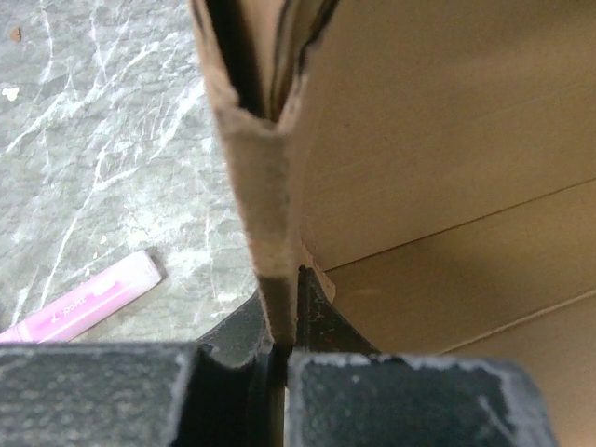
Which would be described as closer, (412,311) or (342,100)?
(342,100)

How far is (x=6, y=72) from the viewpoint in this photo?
11.65 inches

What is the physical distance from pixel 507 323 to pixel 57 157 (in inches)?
11.51

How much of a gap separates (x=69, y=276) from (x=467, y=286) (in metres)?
0.230

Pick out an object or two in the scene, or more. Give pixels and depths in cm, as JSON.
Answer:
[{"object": "pink marker", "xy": [84, 307], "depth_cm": 22.4}]

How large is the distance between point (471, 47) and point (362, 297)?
0.130m

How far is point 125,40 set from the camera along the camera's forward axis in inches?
11.60

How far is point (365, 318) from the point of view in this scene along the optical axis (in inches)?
8.06

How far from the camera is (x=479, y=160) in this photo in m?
0.170

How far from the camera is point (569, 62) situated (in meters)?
0.137

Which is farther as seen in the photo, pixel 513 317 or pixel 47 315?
pixel 47 315

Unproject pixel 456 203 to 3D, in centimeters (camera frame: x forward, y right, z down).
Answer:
(19.4, 7.8, -1.0)

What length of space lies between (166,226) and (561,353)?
0.754 ft

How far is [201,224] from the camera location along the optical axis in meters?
0.248

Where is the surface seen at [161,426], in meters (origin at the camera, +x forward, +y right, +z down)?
(0.031, -0.010, 0.015)

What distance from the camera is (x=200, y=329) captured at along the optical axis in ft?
0.753

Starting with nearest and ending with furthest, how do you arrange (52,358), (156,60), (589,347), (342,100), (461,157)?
1. (52,358)
2. (342,100)
3. (461,157)
4. (589,347)
5. (156,60)

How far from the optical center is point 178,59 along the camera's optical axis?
28.6 centimetres
